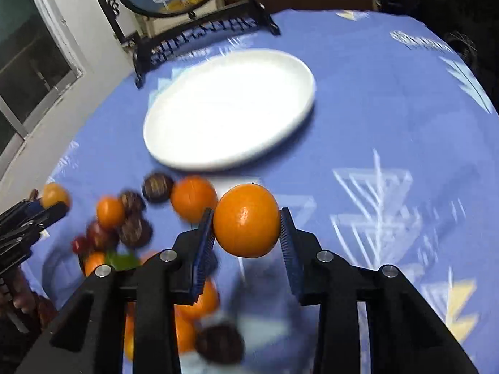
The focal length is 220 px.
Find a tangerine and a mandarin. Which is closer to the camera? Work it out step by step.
Tangerine: at (246, 215), depth ≈ 10.5 cm
Mandarin: at (206, 304), depth ≈ 15.1 cm
Compare the depths: 10.5 < 15.1
Closer to the camera: tangerine
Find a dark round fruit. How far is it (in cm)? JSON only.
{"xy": [219, 343], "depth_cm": 12.1}
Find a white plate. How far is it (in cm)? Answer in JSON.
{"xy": [235, 104], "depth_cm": 33.3}
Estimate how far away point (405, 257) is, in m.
0.14
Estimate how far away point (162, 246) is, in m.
0.22
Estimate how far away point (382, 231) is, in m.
0.17
